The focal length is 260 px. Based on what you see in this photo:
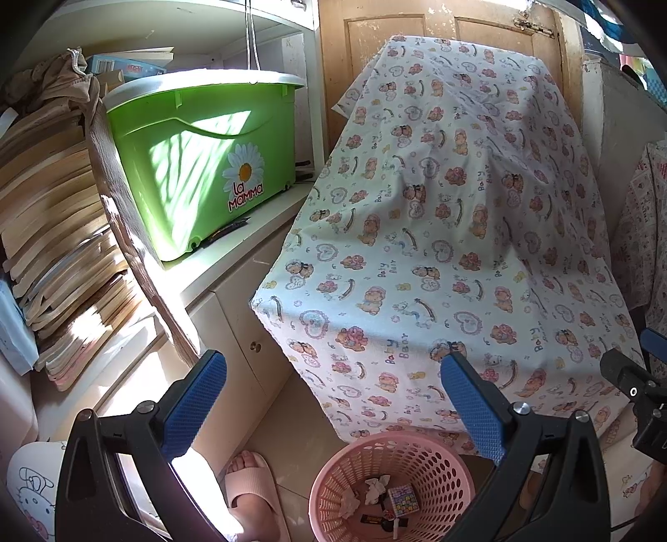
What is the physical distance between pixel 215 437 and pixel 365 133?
0.654m

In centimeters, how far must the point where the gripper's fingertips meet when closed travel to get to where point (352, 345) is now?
13.3

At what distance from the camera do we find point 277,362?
0.570 metres

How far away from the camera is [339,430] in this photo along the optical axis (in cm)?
42.5

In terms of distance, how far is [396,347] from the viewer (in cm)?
23.9

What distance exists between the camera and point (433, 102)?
0.350 m

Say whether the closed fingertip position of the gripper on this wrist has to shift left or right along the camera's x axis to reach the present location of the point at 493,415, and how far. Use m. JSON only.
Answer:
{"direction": "right", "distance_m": 0.050}

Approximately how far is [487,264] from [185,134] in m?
0.466

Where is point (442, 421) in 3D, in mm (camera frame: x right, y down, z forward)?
(159, 204, 300)

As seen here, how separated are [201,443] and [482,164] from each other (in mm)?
661

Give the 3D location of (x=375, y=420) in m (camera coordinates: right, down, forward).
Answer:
(0.072, 0.233, 0.369)

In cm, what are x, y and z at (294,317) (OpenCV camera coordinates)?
(-4.0, 4.3, 27.8)

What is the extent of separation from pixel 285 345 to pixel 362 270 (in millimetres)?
139

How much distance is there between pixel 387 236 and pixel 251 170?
27.7 cm

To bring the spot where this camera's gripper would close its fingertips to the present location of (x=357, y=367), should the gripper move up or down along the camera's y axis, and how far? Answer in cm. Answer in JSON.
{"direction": "down", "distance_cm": 6.8}

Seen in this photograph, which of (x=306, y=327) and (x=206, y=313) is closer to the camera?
(x=306, y=327)

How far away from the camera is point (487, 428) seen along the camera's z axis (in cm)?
6.0

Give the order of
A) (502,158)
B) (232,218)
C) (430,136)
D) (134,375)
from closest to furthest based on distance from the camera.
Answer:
(134,375) → (502,158) → (430,136) → (232,218)

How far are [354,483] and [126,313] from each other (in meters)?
0.529

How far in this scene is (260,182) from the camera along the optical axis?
0.471 meters

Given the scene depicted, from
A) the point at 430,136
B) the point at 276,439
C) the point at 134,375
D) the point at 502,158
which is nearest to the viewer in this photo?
the point at 134,375

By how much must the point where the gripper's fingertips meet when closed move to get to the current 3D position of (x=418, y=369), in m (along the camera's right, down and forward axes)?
(0.088, 0.057, 0.108)

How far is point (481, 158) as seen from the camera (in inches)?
11.87

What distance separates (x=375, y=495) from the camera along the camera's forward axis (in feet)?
1.274

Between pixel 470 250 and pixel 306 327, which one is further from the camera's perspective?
pixel 470 250

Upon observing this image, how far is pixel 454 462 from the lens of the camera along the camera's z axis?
0.286m

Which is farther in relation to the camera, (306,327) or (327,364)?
(327,364)
